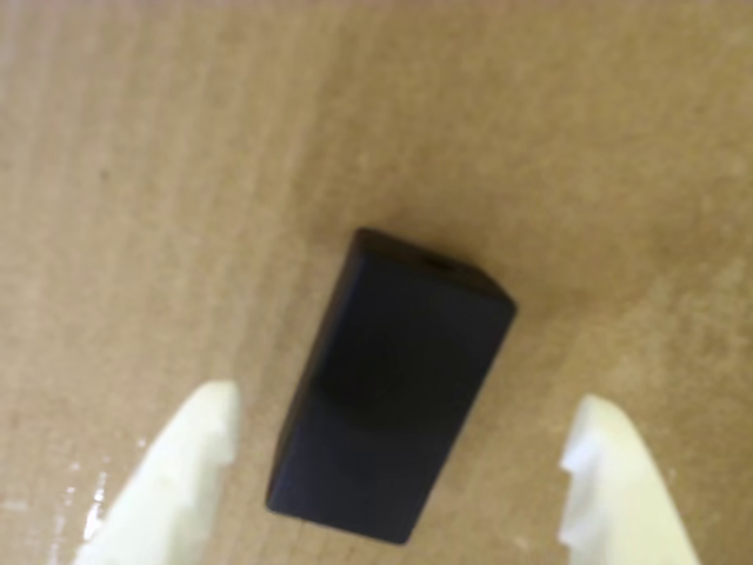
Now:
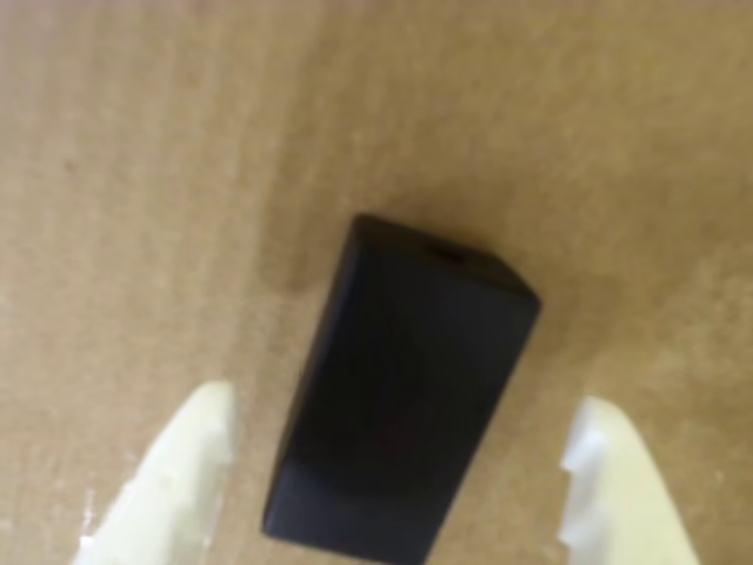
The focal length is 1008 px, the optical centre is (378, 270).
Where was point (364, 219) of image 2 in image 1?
[365, 233]
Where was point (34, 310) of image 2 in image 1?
[64, 305]
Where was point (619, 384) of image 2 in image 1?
[583, 387]
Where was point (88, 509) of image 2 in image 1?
[100, 492]
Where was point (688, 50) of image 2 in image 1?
[652, 93]
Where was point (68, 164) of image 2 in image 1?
[103, 173]
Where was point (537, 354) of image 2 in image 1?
[512, 358]
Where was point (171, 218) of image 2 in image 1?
[193, 225]
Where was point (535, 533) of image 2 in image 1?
[503, 523]
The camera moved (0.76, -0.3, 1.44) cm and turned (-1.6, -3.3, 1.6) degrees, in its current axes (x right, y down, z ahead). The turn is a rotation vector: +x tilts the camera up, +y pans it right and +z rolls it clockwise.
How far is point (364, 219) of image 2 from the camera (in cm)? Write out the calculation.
Match in image 1: (365, 233)
Lens distortion: small
Corrected for the turn = (365, 233) rotated by (1.6, 3.3, -1.6) degrees = (422, 204)
Shift in x = 422 - 364 = 58 px
Pixels from centre = 422 - 378 = 44 px
Depth = (focal length * move right - pixels from centre * move ahead) / shift = (1008 * 0.76 - 44 * 1.44) / 58 = (766.08 - 63.36) / 58 = 702.72 / 58 = 12.1 cm
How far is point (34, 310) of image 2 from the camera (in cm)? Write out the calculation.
Match in image 1: (64, 305)
Lens distortion: small
Corrected for the turn = (64, 305) rotated by (1.6, 3.3, -1.6) degrees = (128, 284)
Shift in x = 128 - 34 = 94 px
Pixels from centre = 128 - 378 = -250 px
Depth = (focal length * move right - pixels from centre * move ahead) / shift = (1008 * 0.76 - (-250) * 1.44) / 94 = (766.08 - (-360)) / 94 = 1126.08 / 94 = 12.0 cm
